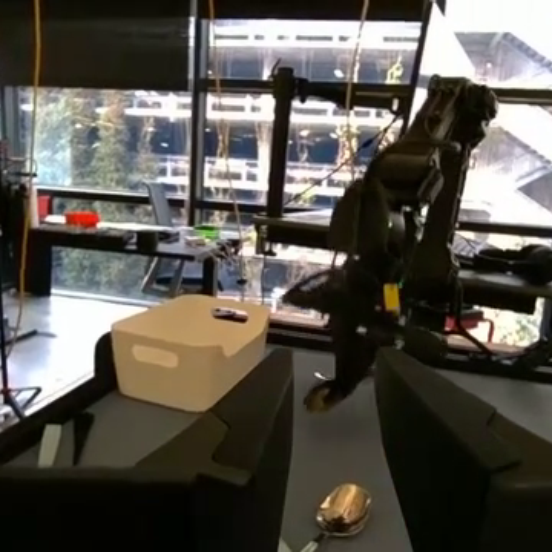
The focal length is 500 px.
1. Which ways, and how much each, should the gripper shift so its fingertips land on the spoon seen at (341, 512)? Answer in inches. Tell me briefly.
1.2 in right, 9.4 in down and 7.7 in forward, gripper frame.
